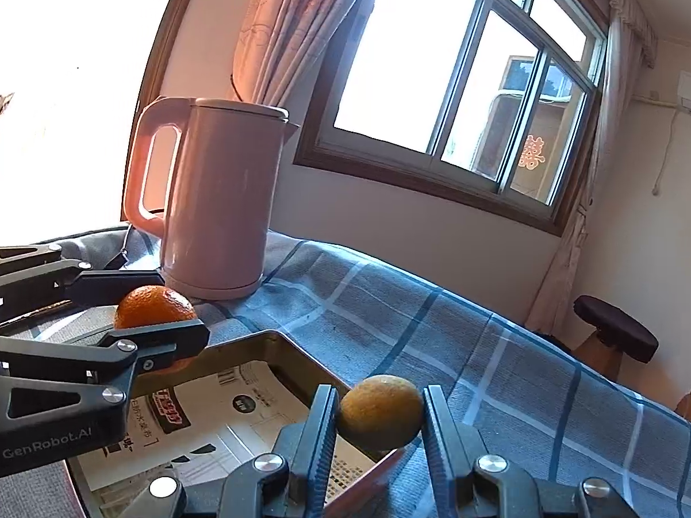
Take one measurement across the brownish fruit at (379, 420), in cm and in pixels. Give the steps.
True span ~ 2.5 cm
Opposite edges: (374, 450), (387, 374)
Apparent span = sqrt((387 - 374)**2 + (450 - 374)**2) = 77 px
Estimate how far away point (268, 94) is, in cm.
83.2
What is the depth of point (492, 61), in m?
1.32
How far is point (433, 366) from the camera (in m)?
0.37
